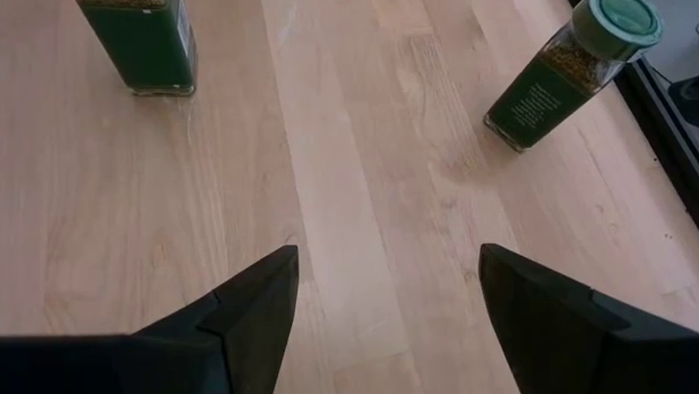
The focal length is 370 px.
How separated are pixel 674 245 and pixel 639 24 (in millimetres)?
176

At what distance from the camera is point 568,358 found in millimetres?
68

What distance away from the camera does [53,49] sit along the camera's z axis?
246 mm

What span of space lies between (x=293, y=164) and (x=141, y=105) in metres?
0.107

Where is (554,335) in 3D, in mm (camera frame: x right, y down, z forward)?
(41, 27, 72)

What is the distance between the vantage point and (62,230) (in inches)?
8.04

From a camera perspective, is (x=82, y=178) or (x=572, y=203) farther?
(x=572, y=203)

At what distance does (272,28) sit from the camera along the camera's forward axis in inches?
11.19

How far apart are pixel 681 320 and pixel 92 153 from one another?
0.400m

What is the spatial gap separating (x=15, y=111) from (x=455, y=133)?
29.0 centimetres

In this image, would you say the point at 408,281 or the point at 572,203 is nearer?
the point at 408,281

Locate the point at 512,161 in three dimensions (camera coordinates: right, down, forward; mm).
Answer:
(123, -27, 275)

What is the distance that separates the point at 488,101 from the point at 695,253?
0.190 m

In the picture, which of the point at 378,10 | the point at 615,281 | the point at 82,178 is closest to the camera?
the point at 82,178

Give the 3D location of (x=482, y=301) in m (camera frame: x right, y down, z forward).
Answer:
(0.083, 0.066, 0.229)

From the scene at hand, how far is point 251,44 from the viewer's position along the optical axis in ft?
0.903

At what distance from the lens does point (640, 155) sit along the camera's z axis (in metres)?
0.299

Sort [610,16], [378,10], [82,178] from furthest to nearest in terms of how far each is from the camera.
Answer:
[378,10], [82,178], [610,16]

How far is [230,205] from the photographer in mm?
226

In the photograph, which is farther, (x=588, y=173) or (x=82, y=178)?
(x=588, y=173)

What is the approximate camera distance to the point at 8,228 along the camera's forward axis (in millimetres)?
200

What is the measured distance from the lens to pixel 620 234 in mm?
265

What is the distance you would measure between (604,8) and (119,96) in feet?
0.957
